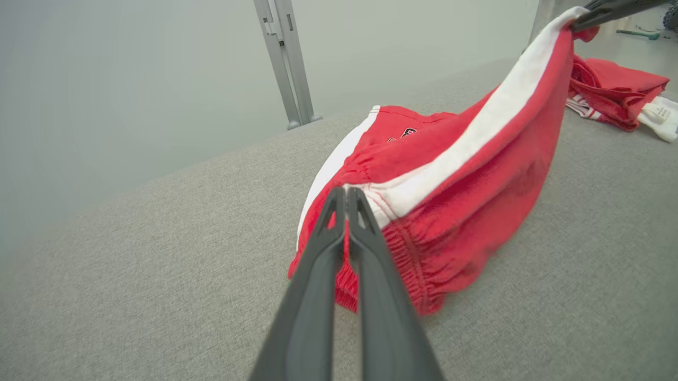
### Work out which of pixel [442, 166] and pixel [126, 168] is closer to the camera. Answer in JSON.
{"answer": "pixel [442, 166]"}

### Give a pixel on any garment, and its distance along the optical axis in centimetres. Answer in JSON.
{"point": [455, 174], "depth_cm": 12.9}

